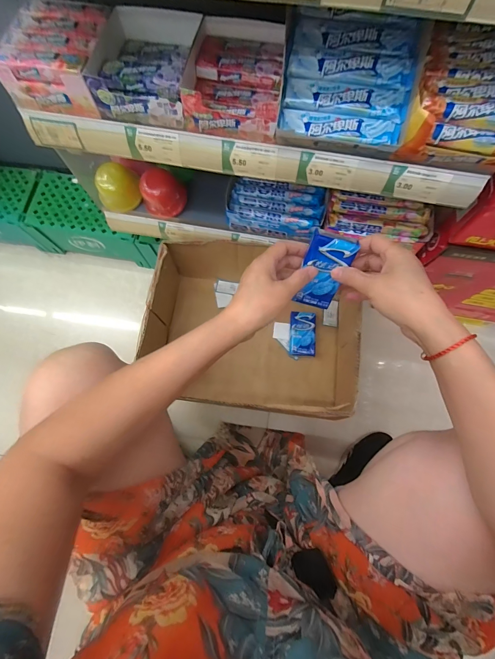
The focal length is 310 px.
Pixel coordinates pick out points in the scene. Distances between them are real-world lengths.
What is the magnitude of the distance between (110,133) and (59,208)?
1.373ft

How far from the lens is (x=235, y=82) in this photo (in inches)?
14.83

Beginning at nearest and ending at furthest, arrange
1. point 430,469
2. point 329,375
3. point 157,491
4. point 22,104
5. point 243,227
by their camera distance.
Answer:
1. point 430,469
2. point 157,491
3. point 22,104
4. point 243,227
5. point 329,375

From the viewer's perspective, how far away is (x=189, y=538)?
0.381 m

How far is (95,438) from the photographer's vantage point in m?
0.258

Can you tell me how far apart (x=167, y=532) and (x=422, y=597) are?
0.273 metres

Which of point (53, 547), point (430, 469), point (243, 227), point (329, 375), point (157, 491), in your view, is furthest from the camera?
point (329, 375)

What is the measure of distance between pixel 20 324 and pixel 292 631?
0.851m

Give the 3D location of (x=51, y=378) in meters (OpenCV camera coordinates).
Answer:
(-0.200, 0.050, 0.317)

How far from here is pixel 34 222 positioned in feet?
2.367

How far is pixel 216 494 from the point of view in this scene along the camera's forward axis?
1.431 ft

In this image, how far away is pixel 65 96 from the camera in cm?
37.4

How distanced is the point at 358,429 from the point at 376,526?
0.407 metres

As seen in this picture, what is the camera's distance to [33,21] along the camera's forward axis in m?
0.377

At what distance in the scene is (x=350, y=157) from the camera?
0.371 meters

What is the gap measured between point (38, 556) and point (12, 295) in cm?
77.6

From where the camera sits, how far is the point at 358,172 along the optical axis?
0.382 metres

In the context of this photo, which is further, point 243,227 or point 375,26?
point 243,227

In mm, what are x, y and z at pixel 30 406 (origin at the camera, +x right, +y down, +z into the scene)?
(-218, 77, 313)

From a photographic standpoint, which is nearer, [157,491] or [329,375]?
[157,491]

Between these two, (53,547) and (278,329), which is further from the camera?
(278,329)

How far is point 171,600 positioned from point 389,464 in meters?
0.254

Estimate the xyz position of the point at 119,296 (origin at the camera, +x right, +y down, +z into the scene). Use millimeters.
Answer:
(-328, -85, 796)
